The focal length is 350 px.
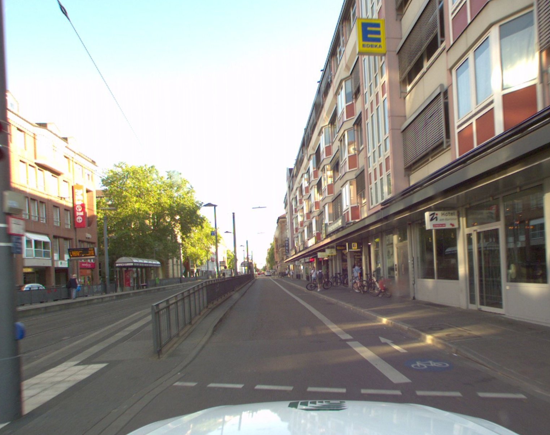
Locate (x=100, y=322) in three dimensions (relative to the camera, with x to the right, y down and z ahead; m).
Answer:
(-6.27, 3.81, 13.06)

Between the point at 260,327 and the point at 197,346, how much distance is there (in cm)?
258

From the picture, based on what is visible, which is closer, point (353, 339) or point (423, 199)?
point (353, 339)

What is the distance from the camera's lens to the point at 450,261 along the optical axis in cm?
1288

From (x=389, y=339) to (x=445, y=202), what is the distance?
4.25 meters

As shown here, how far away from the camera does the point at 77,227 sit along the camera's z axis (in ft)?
144

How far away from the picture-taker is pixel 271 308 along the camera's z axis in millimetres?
13789

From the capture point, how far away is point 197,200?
64567 millimetres

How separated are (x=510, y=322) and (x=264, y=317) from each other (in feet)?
23.9

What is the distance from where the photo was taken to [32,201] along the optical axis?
37.8 metres

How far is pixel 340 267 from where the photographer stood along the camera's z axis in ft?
86.0

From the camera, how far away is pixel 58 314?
1736 centimetres

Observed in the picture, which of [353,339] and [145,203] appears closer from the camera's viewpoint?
[353,339]

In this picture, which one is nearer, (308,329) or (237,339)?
(237,339)

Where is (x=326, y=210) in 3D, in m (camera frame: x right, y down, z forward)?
(4.33, -0.51, 28.64)

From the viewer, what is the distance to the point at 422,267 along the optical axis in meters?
12.9

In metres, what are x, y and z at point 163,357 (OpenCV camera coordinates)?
(-2.06, 2.57, 6.45)

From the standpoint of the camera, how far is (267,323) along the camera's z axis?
10247mm

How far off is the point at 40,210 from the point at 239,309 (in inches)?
1318

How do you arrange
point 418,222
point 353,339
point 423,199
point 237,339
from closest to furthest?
1. point 353,339
2. point 237,339
3. point 423,199
4. point 418,222

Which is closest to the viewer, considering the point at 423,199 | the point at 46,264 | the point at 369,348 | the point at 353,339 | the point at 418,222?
the point at 369,348

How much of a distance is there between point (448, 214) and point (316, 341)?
5632 millimetres

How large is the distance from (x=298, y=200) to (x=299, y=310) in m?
37.4
